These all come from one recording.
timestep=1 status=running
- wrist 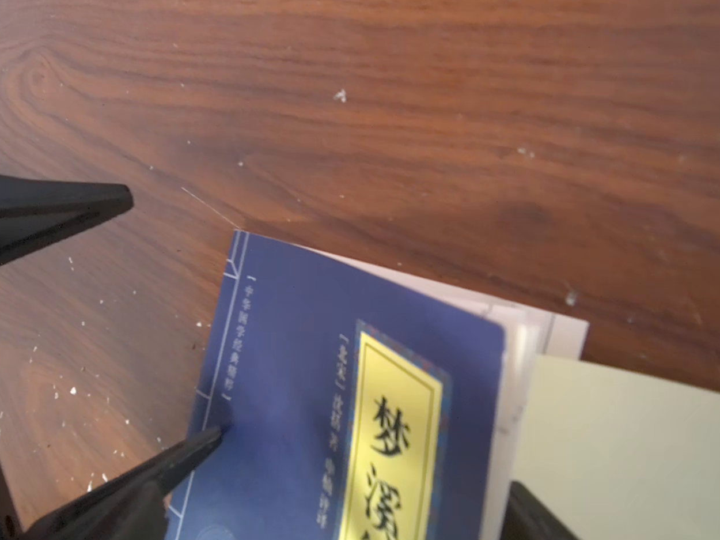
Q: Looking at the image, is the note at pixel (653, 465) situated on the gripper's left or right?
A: For the note at pixel (653, 465), it's right.
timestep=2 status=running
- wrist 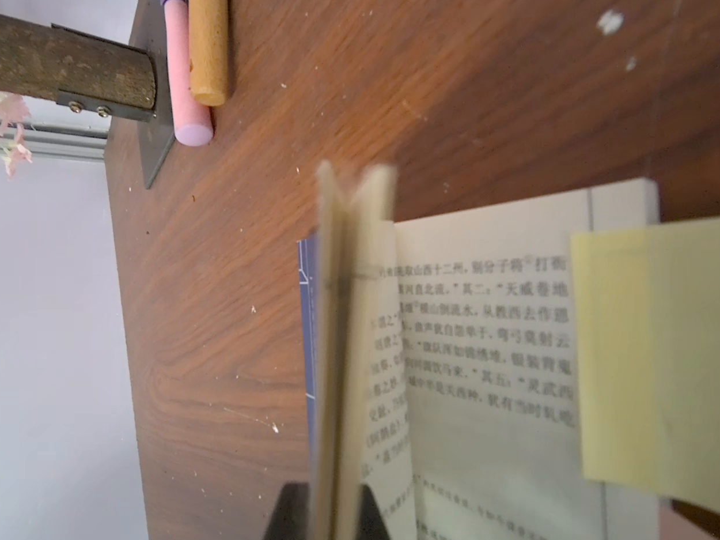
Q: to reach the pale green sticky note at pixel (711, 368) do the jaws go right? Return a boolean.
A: True
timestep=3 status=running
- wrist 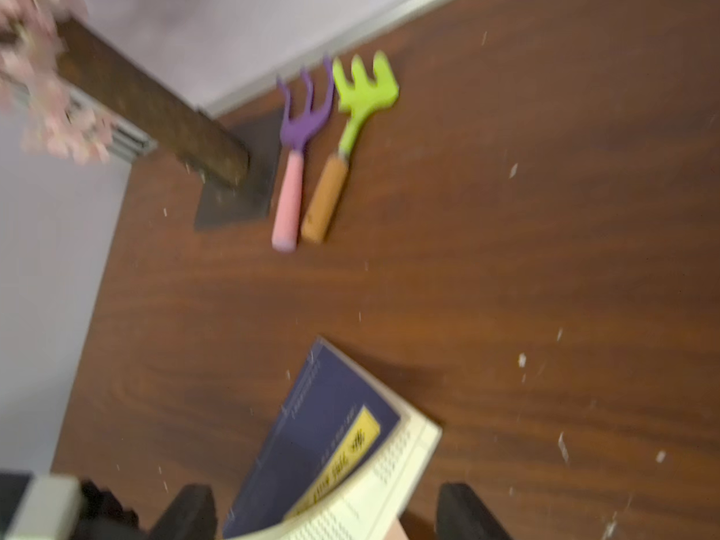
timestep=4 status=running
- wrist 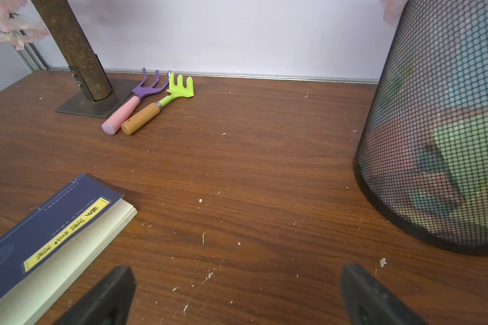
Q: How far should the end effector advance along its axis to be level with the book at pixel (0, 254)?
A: Close to 12 centimeters.
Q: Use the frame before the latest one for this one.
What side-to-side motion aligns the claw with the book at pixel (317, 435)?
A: 1 centimeter right, roughly.
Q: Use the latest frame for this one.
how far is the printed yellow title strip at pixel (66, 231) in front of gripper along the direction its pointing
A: 15 centimeters ahead.
